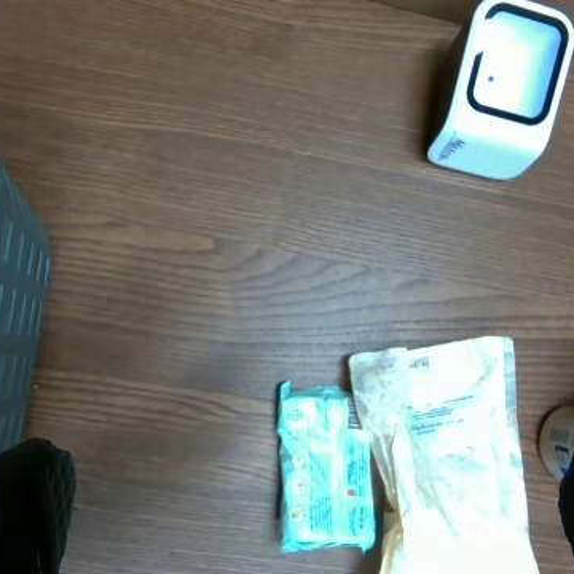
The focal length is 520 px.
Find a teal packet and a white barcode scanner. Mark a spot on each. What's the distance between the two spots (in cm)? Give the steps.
Teal packet: at (327, 517), depth ~ 38.4 cm
White barcode scanner: at (511, 53), depth ~ 41.4 cm
Gap across the image ~ 38.9 cm
Depth gap = 41.4 - 38.4 = 3.0 cm
Straight-line distance = sqrt(gap across the image**2 + depth gap**2) = sqrt(38.9**2 + 3.0**2) = 39.0 cm
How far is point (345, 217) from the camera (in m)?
0.453
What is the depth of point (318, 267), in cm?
44.2
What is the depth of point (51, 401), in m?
0.391
